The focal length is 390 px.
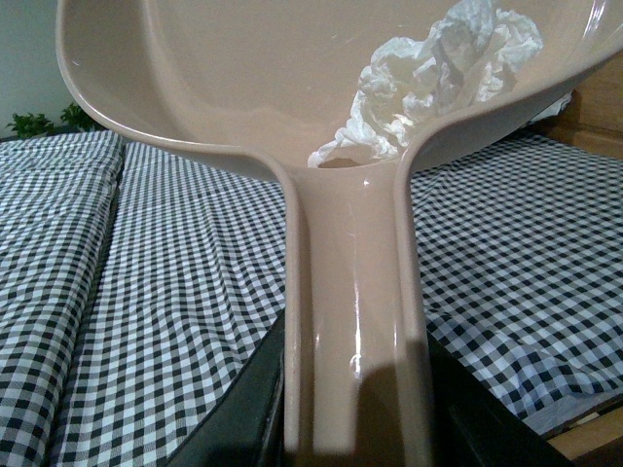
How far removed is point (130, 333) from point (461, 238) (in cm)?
52.8

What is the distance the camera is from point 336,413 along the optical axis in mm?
73

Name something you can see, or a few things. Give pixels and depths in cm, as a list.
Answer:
- dustpan [243,88]: 18.9 cm
- trash [438,69]: 12.9 cm
- checked bed [165,291]: 61.3 cm

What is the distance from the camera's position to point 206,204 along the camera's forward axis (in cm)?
90.1

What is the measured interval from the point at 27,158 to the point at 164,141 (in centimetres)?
141.6

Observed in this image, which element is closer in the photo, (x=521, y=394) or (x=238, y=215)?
(x=521, y=394)

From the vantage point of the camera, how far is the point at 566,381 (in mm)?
405

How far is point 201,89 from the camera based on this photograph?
0.193 m

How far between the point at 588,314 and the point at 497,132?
47.6 centimetres

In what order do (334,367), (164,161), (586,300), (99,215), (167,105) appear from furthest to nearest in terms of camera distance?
(164,161)
(99,215)
(586,300)
(167,105)
(334,367)

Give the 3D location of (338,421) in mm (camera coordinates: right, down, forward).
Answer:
(5, 34, 73)

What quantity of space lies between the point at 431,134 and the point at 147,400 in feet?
1.497

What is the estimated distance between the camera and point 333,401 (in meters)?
0.074

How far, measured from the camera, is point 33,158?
1206 millimetres

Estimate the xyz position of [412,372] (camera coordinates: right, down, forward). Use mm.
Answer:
(19, 25, 71)

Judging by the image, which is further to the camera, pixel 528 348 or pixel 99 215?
pixel 99 215

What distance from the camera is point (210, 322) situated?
53.6 centimetres

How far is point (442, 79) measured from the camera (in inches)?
5.08
